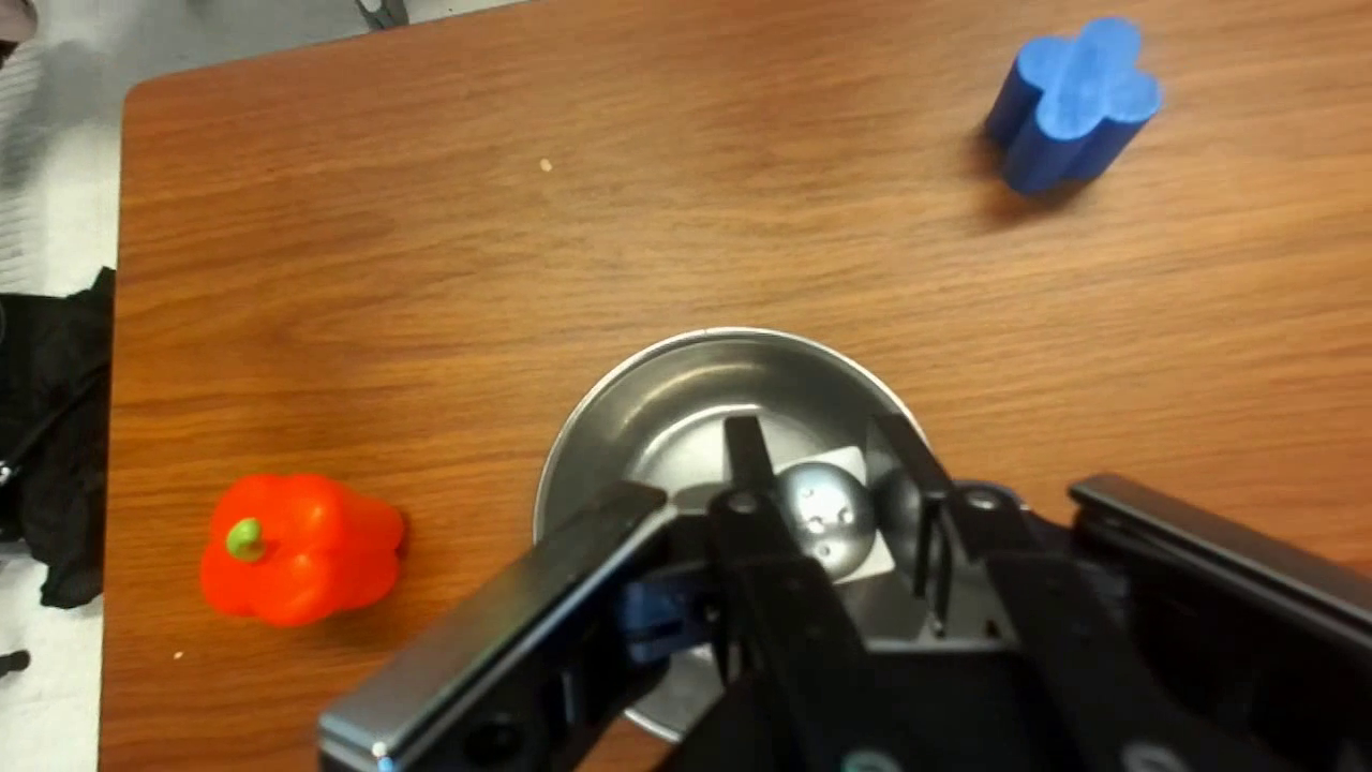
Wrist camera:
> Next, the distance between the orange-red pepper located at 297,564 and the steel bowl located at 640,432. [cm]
11.4cm.
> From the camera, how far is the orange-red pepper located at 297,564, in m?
0.239m.
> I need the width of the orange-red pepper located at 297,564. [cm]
6.1cm.
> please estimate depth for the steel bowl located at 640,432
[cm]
27.1cm.
